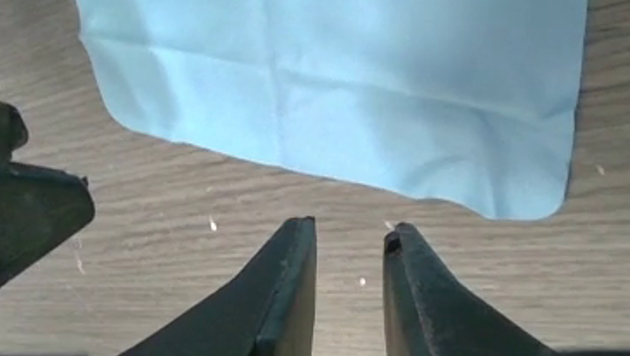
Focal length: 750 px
Of the point at (352, 0) and the point at (305, 282), the one farther from the camera is the point at (352, 0).
The point at (199, 308) has a depth from the camera of 10.0 centimetres.
The distance between the camera and the point at (398, 142) comes out to 17.0 centimetres.
The point at (442, 33) appears at a camera distance of 15.0 centimetres.
The point at (293, 230) lies at roughly 13.7 centimetres from the camera.
Judging by eye, the point at (28, 0) is 21.3 centimetres from the camera.
Between the point at (199, 308) and the point at (28, 0), the distance is 14.7 centimetres.
